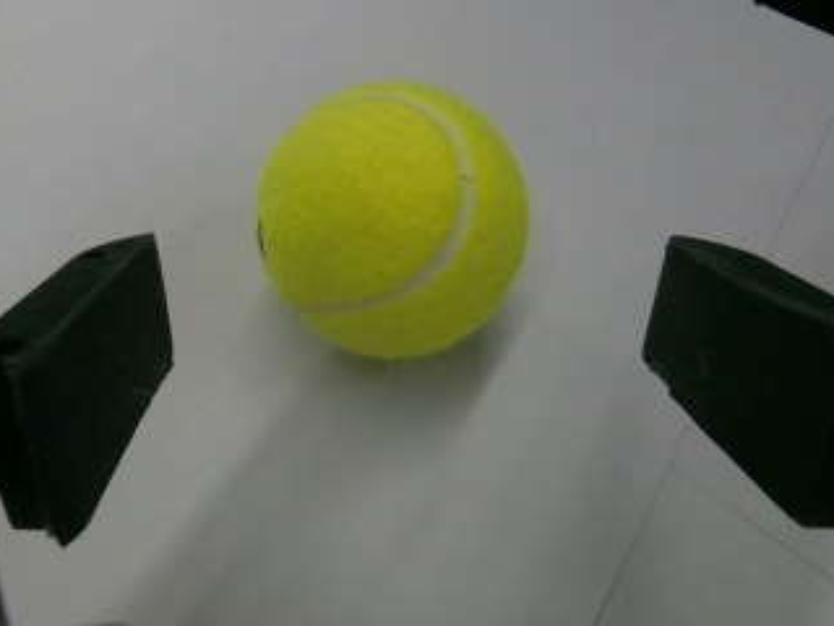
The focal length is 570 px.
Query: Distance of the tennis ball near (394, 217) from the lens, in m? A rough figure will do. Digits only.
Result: 0.11
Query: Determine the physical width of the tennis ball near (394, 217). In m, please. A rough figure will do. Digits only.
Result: 0.06
